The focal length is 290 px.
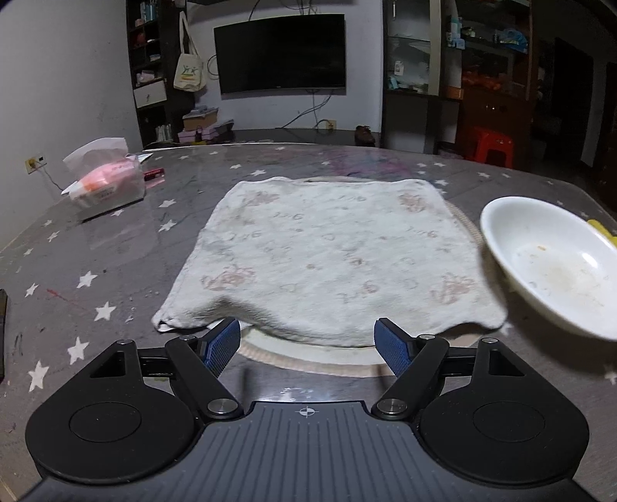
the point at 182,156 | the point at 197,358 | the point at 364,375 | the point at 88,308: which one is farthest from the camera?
the point at 182,156

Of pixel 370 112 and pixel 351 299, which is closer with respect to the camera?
pixel 351 299

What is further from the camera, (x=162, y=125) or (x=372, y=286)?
(x=162, y=125)

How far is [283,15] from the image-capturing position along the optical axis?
164.2 centimetres

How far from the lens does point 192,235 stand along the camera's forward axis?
308 millimetres

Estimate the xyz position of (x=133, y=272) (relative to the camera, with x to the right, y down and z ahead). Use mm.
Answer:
(-177, 19, 256)

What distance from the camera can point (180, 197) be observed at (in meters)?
0.394

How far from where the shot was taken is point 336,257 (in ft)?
0.895

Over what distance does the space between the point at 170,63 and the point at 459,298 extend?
248.7 cm

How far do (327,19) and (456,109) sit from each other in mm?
1190

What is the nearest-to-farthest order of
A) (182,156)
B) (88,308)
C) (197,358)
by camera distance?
(197,358)
(88,308)
(182,156)

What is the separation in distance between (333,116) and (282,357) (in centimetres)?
225.7

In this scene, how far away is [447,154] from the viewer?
1.734 m

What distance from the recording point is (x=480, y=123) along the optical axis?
180.9 cm

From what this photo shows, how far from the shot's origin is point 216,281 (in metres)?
0.245

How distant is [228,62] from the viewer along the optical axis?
1.893 metres

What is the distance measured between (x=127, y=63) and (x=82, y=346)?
2.547 metres

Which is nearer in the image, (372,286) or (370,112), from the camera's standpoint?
(372,286)

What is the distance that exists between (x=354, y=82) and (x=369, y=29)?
1.535 ft

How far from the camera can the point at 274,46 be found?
5.852 ft

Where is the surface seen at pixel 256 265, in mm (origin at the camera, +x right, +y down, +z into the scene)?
(-47, 10, 266)

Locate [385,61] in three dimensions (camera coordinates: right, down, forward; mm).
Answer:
(487, -1203, 1472)

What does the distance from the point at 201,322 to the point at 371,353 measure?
0.404 ft
